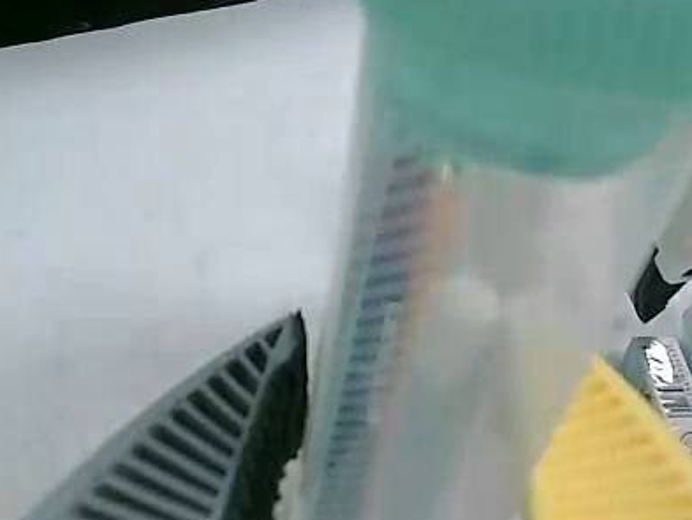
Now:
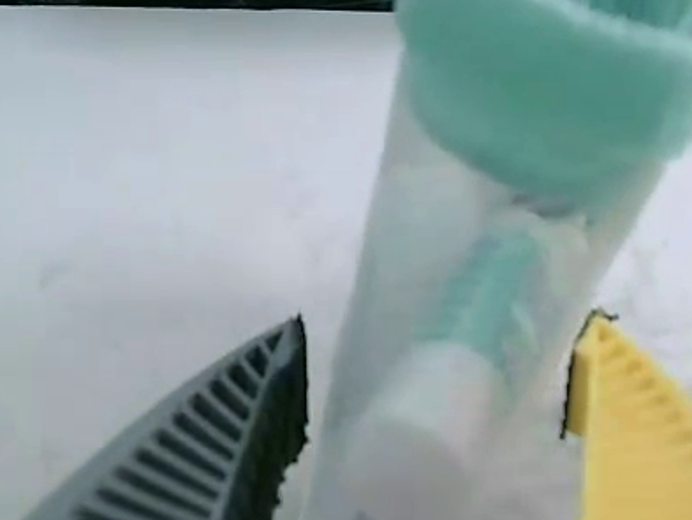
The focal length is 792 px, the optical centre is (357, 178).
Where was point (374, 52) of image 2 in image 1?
[261, 53]
